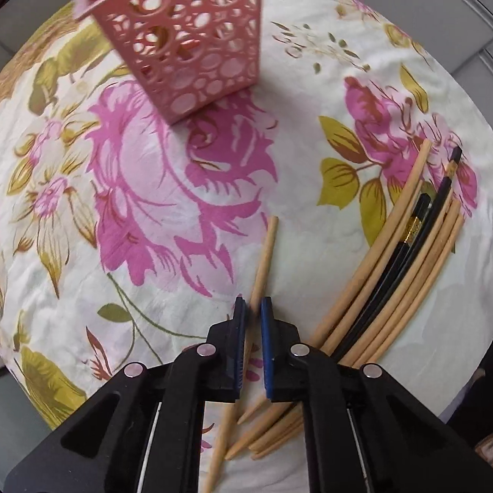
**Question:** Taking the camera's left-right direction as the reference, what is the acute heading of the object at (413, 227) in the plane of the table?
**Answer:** 55°

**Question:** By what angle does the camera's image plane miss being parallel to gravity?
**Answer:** 88°

